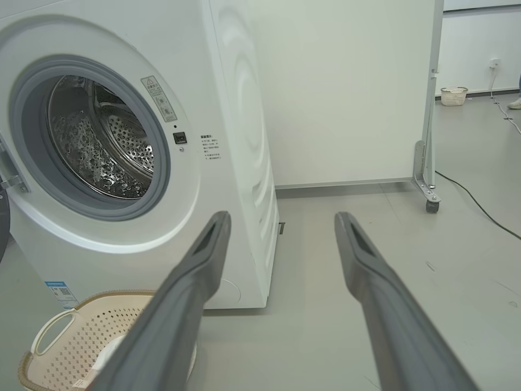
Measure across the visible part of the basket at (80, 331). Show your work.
True size ≈ 13.5 cm
Edge pixels: (60, 312), (101, 351)
Apparent size = √((101 − 60)² + (351 − 312)²) = 57 px
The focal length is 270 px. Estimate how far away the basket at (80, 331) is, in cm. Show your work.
Distance = focal length × true size ÷ apparent size = 270 × 13.5 ÷ 57 = 63.9 cm
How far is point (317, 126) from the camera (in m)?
1.038
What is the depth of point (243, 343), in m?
0.641
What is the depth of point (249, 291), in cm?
66.4
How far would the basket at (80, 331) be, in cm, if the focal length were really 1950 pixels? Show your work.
Distance = focal length × true size ÷ apparent size = 1950 × 13.5 ÷ 57 = 461.8 cm
